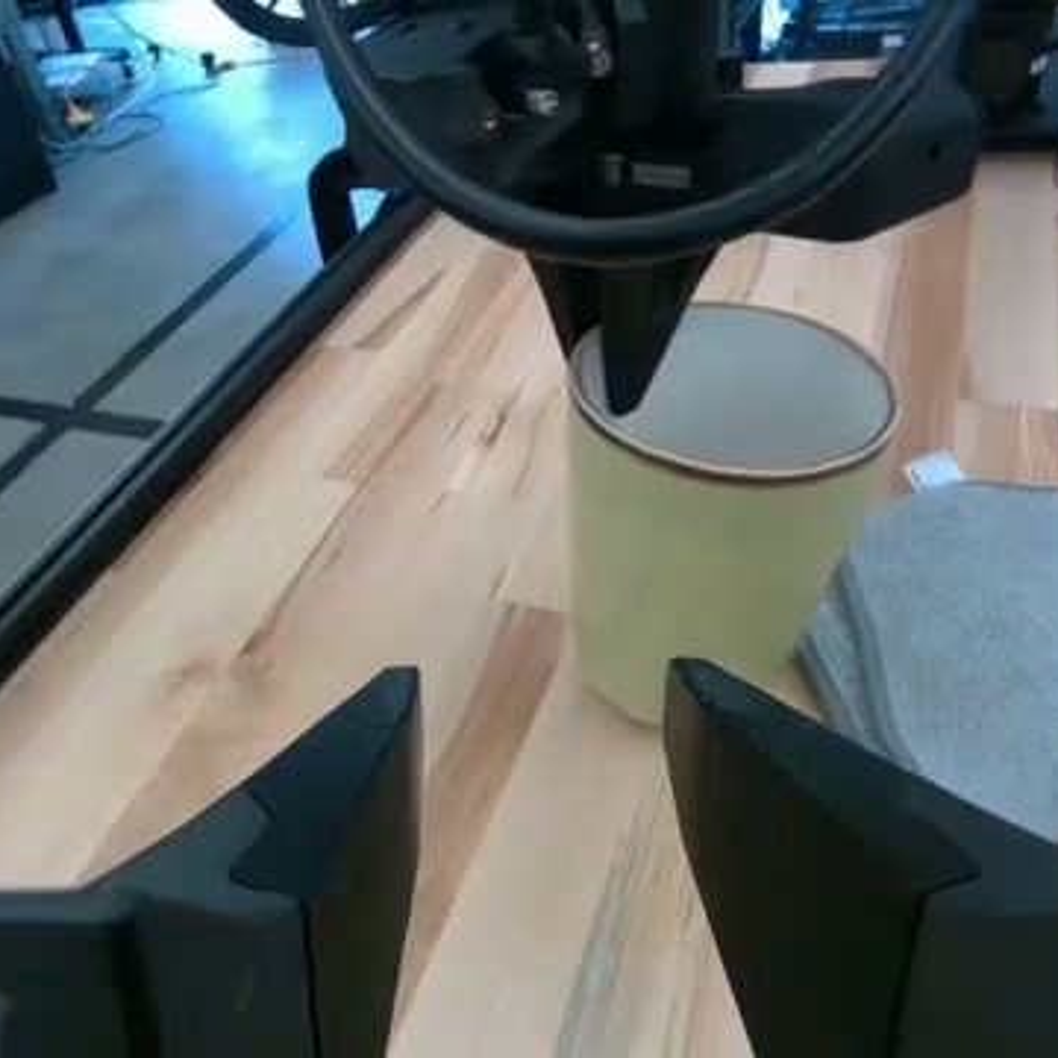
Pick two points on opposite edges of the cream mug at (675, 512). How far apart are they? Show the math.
Actual span: about 8.5 cm
Edges: (571, 512), (865, 512)
Span in pixels = 865 - 571 = 294 px
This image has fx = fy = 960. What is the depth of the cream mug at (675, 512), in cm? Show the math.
Depth = focal length * actual span / span in pixels = 960 * 8.5 / 294 = 27.8 cm
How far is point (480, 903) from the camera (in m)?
0.30
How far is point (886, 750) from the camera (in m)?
0.31
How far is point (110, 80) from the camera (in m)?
4.01
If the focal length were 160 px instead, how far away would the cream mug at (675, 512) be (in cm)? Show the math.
Depth = focal length * actual span / span in pixels = 160 * 8.5 / 294 = 4.6 cm
